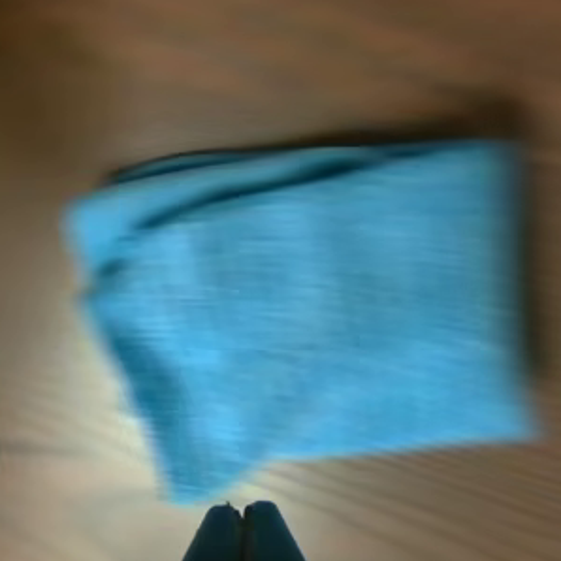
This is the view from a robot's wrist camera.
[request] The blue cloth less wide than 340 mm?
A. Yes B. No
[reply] A
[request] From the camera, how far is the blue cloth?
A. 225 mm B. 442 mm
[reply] A
